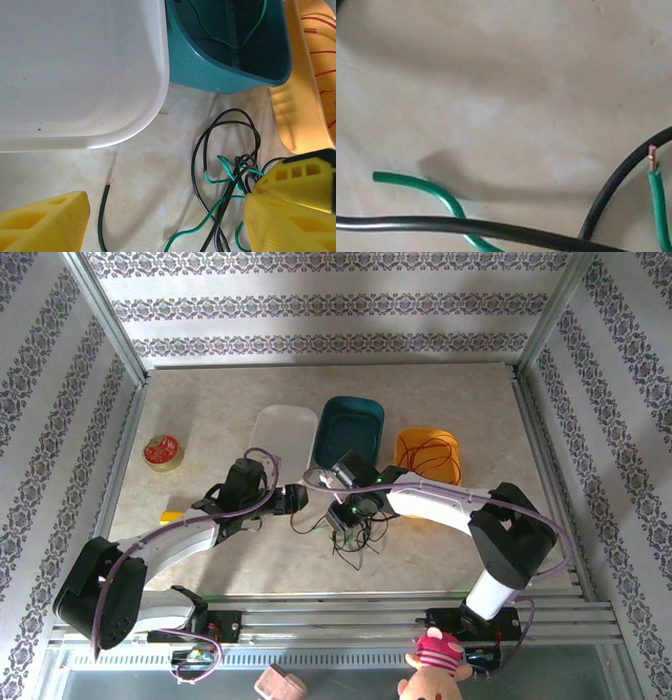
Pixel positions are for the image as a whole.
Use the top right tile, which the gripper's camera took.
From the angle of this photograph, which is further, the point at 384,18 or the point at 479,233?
the point at 384,18

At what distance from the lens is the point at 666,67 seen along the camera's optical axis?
12.7 cm

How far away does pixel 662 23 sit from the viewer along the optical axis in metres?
0.128

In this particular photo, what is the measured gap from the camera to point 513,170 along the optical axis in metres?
0.139

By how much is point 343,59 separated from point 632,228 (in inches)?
3.75

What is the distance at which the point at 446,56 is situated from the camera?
0.482 ft

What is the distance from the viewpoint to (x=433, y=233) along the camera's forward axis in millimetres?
146

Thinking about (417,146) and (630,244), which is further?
(417,146)

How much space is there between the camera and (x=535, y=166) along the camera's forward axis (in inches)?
5.39

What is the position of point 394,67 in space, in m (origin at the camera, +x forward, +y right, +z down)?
(0.152, -0.030, -0.016)

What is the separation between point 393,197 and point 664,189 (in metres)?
0.076

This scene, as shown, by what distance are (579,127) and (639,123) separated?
16 millimetres

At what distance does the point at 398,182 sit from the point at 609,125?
0.202 ft

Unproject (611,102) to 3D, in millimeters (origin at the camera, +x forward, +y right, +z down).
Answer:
(131, 28, -6)

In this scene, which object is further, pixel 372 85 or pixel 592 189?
pixel 372 85

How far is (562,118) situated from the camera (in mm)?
135

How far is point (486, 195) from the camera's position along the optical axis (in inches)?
5.55

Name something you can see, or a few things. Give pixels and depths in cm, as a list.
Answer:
- counter [555, 31]: 13.7 cm
